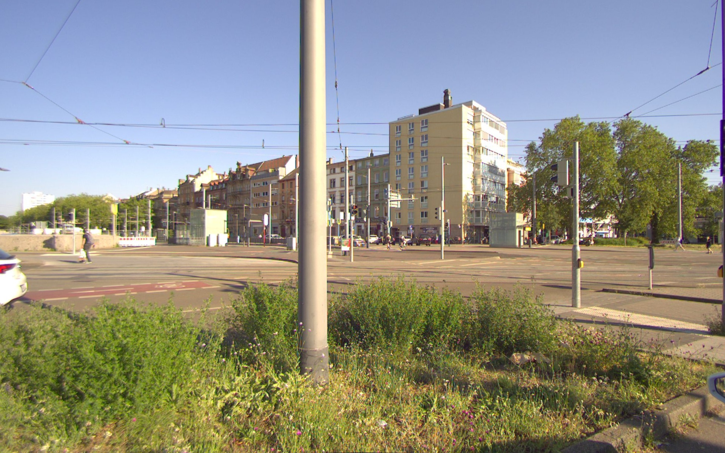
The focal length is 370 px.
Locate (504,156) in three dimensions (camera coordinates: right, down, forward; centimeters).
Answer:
(2939, -1467, 7847)

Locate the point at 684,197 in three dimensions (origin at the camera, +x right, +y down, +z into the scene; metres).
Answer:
(49.20, -4.66, 57.27)

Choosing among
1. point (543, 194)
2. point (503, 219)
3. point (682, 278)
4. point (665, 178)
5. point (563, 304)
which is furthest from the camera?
point (543, 194)

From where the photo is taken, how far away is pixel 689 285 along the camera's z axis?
10098 mm

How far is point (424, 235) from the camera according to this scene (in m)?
55.5

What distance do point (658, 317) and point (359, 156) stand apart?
7288 cm

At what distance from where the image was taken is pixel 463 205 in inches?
2513

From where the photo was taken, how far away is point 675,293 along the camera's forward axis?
9166 mm

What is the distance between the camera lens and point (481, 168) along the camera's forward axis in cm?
6629

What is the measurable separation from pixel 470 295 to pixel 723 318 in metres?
4.62

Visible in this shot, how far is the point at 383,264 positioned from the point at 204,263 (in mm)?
8588

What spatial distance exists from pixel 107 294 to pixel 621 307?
11646mm

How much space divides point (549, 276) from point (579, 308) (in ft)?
18.2

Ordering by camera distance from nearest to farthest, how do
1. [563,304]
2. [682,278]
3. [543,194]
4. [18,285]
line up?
[18,285] < [563,304] < [682,278] < [543,194]

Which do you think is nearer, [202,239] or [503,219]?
[202,239]

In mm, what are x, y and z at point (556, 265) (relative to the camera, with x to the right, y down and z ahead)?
(9036, 1630, 17621)

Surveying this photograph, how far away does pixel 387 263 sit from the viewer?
17995 millimetres

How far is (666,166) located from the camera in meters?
55.4

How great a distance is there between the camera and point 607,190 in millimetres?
56917

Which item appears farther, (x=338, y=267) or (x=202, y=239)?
(x=202, y=239)

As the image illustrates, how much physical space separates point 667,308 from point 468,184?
60.2 meters

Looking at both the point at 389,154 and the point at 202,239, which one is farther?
the point at 389,154

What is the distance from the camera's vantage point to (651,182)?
5707 cm
